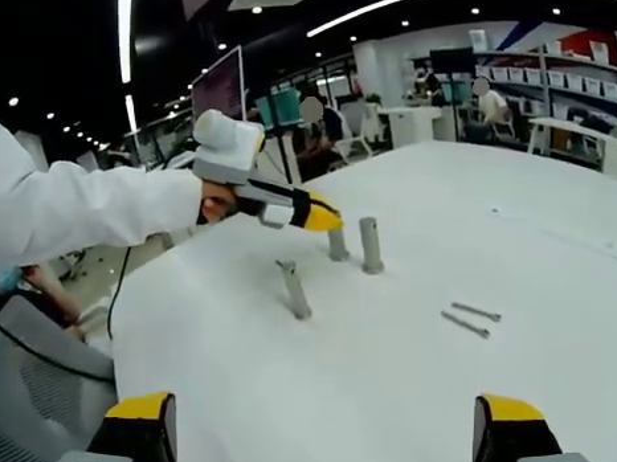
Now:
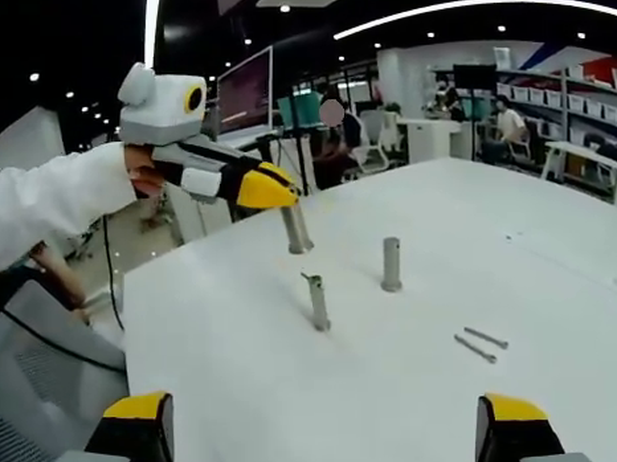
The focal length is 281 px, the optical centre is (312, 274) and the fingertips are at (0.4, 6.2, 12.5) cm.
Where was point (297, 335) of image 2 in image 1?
[279, 325]
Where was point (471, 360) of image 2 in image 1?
[461, 336]
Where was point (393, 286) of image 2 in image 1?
[375, 268]
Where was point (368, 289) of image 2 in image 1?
[350, 273]
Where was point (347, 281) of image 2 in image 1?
[328, 267]
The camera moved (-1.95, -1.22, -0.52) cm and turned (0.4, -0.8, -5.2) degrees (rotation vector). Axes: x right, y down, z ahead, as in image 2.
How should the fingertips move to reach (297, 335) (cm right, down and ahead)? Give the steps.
Same point in image 1: (279, 325)
Lens distortion: small
Corrected for the turn = (279, 325) rotated by (-0.4, 0.8, 5.2) degrees = (278, 324)
Shift in x = 278 - 297 = -19 px
Pixels from centre = 278 - 312 = -34 px
Depth = (focal length * move right - pixels from centre * move ahead) / shift = (281 * (-1.95) - (-34) * (-0.52)) / (-19) = (-547.95 - 17.68) / (-19) = -565.63 / (-19) = 29.8 cm
Right of the camera = (x - centre x) * depth / focal length = (297 - 312) * 29.8 / 281 = -1.6 cm
Down from the camera = (y - centre y) * depth / focal length = (335 - 274) * 29.8 / 281 = 6.5 cm
From the fingertips = (right, down, depth) - fingertips = (-1.6, 6.5, 29.8) - (0.4, 6.2, 12.5) = (-2.0, 0.3, 17.3) cm
Between the fingers? no
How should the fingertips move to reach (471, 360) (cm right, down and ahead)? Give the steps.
Same point in image 1: (461, 336)
Lens distortion: too large to triangulate
Depth by eye ~ 22.7 cm
Right of the camera ~ 15.1 cm
Down from the camera ~ 8.1 cm
From the fingertips = (right, down, depth) - fingertips = (15.1, 8.1, 22.7) - (0.4, 6.2, 12.5) = (14.7, 1.9, 10.2) cm
Between the fingers? no
